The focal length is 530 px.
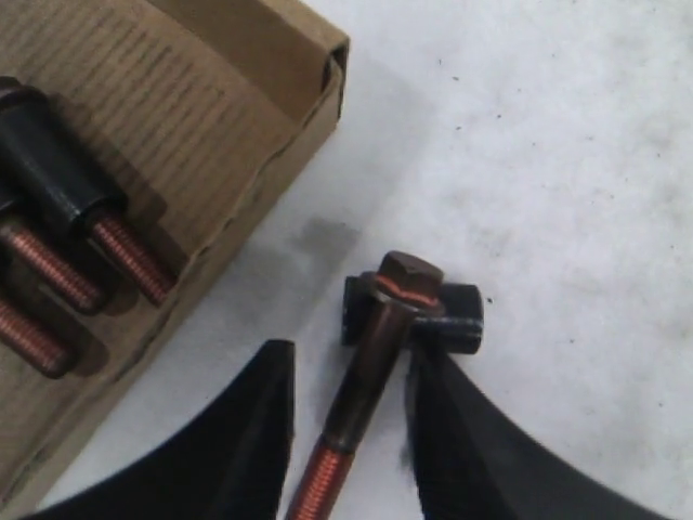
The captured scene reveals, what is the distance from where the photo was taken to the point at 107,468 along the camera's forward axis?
13.7cm

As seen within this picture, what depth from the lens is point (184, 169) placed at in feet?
0.488

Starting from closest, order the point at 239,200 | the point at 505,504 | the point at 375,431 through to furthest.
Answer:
the point at 505,504 → the point at 239,200 → the point at 375,431

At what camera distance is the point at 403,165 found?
152mm

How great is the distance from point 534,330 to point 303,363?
0.063 m

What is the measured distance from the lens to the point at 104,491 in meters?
0.063

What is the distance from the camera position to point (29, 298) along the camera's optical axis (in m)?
0.140

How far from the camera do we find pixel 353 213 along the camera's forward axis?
0.150 meters

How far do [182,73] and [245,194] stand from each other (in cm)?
5.9

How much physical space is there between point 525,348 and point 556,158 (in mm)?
54

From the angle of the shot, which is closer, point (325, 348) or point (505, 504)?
point (505, 504)

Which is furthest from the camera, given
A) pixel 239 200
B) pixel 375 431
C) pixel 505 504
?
pixel 375 431

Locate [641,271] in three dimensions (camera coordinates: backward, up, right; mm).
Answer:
(-148, -10, 81)

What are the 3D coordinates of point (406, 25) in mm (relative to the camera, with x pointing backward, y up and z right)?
(-159, 63, 18)

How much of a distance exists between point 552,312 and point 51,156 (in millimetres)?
135

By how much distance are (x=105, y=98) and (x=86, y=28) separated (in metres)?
0.022

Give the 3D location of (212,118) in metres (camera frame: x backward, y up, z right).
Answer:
(-0.152, 0.033, -0.038)

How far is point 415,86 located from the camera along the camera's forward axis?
15.6 cm

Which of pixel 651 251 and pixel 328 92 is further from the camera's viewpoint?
pixel 651 251

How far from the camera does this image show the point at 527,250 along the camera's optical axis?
0.488 ft

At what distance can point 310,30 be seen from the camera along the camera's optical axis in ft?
0.390

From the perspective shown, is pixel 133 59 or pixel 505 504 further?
pixel 133 59

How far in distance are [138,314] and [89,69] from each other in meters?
0.071
